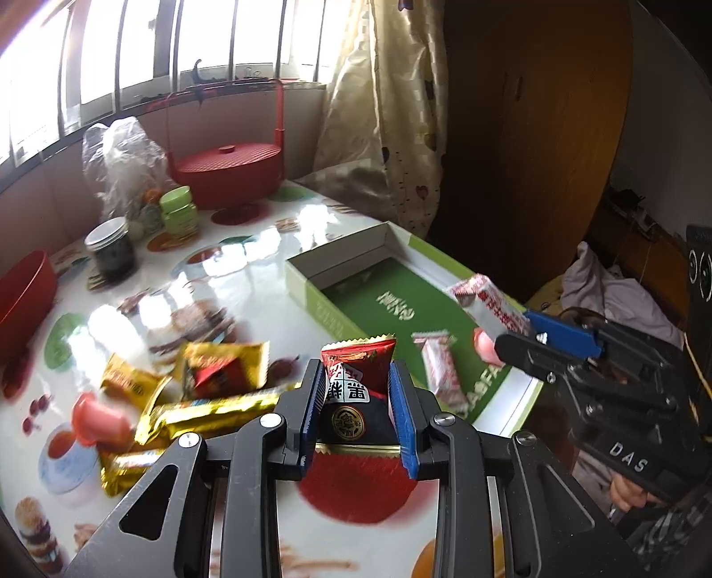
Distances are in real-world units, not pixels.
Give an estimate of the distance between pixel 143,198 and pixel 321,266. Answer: 0.334 meters
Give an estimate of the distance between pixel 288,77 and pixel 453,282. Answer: 0.727 meters
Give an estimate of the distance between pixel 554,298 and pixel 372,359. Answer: 0.924 meters
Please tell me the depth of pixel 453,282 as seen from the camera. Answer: 0.288 meters
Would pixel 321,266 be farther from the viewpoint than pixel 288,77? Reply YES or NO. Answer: NO
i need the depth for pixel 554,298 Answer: 0.747 meters
